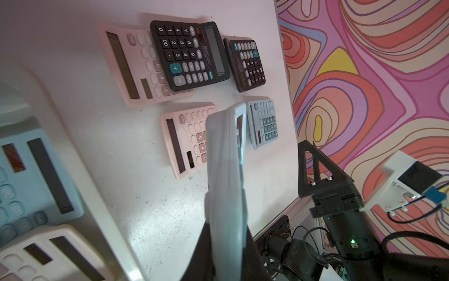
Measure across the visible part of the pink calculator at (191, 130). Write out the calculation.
Actual size ~ 11.9 cm
Opposite edges: (187, 109), (198, 168)
Size in the image = sqrt((198 - 187)**2 + (168 - 109)**2) = 60 px
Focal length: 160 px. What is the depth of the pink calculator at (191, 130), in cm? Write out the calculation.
Depth = focal length * actual size / size in the image = 160 * 11.9 / 60 = 31.7 cm
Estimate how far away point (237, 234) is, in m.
0.07
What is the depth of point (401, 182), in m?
0.20
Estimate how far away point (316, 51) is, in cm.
52.4
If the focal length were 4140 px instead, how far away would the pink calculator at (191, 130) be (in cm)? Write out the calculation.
Depth = focal length * actual size / size in the image = 4140 * 11.9 / 60 = 821.1 cm
